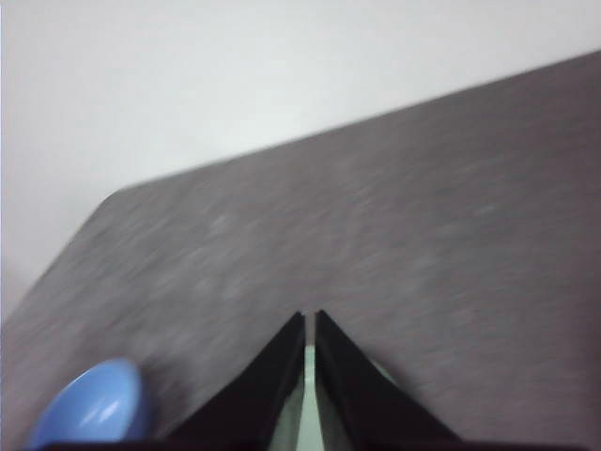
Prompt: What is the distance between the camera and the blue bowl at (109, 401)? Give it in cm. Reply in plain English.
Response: About 47.3 cm.

